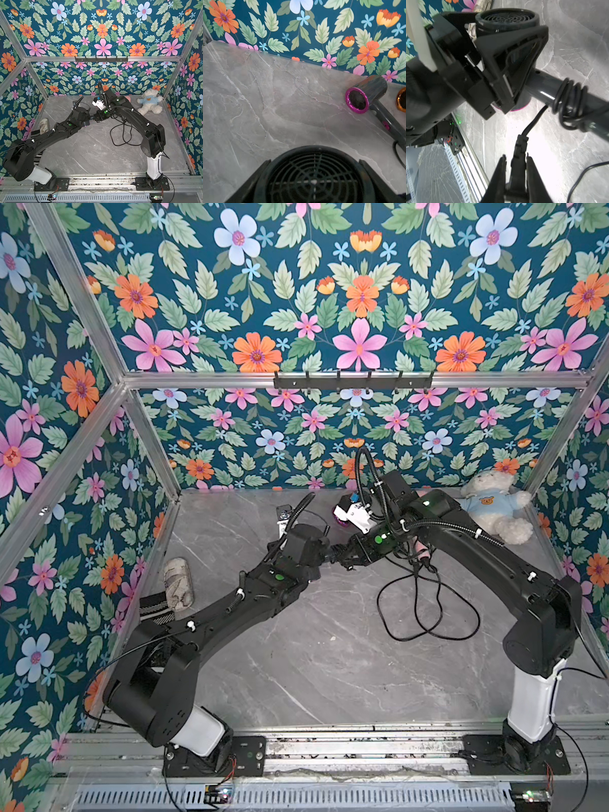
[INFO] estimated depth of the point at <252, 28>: 0.406m
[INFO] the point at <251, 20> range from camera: 0.389m
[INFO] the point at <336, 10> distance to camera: 0.305m
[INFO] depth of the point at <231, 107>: 0.314m
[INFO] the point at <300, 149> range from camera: 0.087m
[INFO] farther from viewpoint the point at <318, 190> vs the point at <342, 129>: The point at <342, 129>
